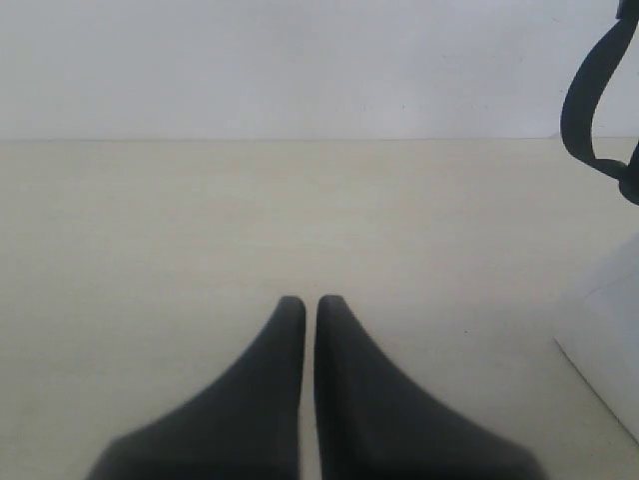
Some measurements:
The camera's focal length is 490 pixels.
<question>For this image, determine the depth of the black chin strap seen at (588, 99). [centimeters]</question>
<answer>27.4 cm</answer>
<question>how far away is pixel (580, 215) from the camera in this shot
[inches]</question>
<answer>20.7 in</answer>
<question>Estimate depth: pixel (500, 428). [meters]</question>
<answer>0.310 m</answer>
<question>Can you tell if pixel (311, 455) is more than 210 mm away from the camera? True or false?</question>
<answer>true</answer>
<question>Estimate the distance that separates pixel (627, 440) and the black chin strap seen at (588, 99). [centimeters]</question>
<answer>20.8 cm</answer>
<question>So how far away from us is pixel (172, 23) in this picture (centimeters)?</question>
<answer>59.7 cm</answer>
